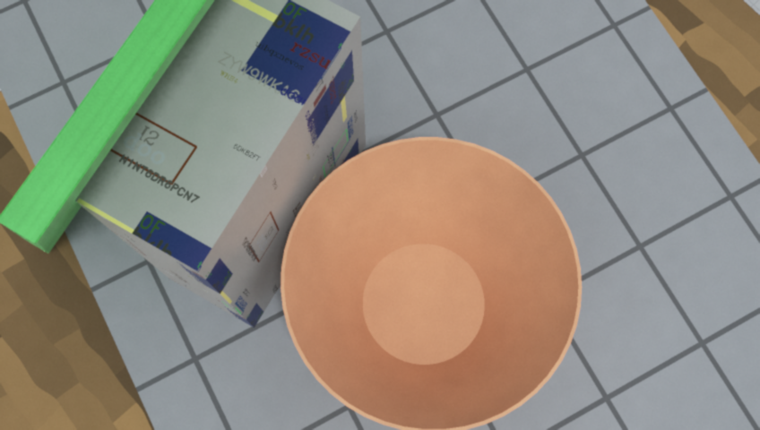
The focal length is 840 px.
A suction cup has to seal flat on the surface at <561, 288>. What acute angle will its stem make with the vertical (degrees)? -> 66
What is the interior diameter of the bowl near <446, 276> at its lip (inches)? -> 5.2
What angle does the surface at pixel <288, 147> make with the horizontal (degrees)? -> 90
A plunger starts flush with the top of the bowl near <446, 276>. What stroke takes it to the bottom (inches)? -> 2.6
